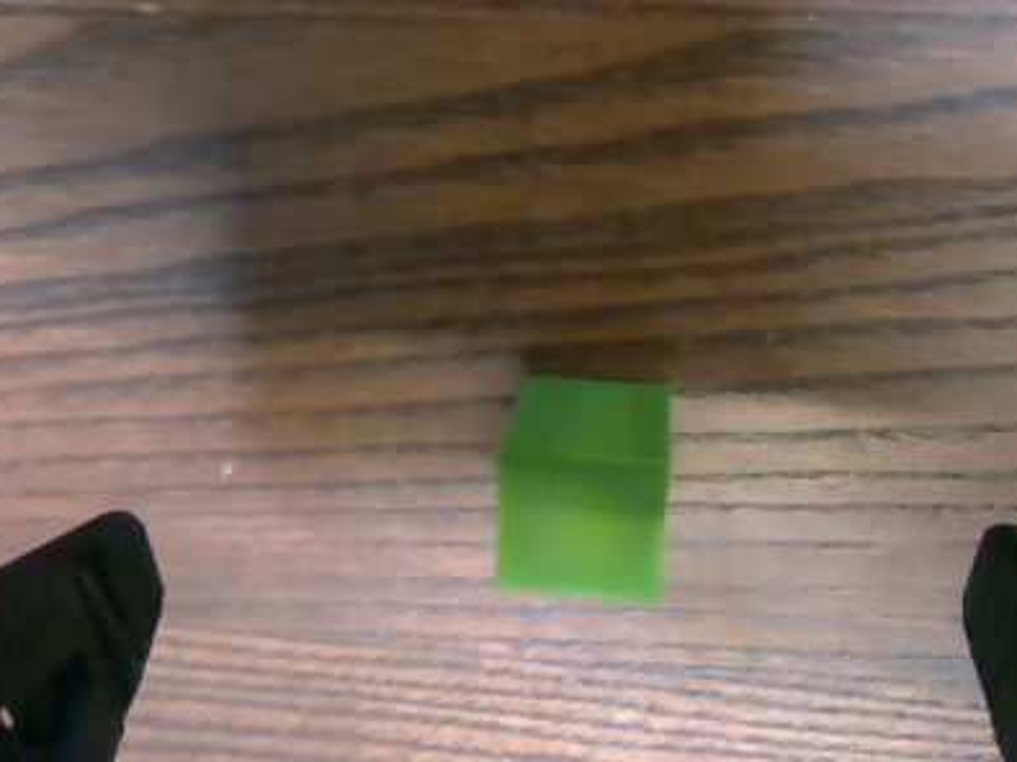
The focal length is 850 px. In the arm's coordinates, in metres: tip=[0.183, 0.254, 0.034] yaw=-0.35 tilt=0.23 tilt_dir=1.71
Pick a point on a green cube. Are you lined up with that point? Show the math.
Green cube: pixel (583, 487)
Where the gripper would land: (581, 468)
Offset right in the image: about 0.000 m
Offset up in the image: about -0.002 m
Image right, in the arm's axes = (cos(yaw), sin(yaw)) = (cos(-0.35), sin(-0.35)) = (0.939, -0.343)
Image up, in the arm's axes = (-sin(yaw), cos(yaw)) = (0.343, 0.939)
Move = offset right * image right + offset up * image up = 0.000 * (0.939, -0.343) + (-0.002) * (0.343, 0.939) = (-0.001, -0.002) m
Target = tip + move = (0.183, 0.254) + (-0.001, -0.002) = (0.182, 0.252) m
Length of the move = sqrt((-0.001)^2 + (-0.002)^2) = 0.002 m
Lined up (within 0.02 m)? 0.002 < 0.02, so yes
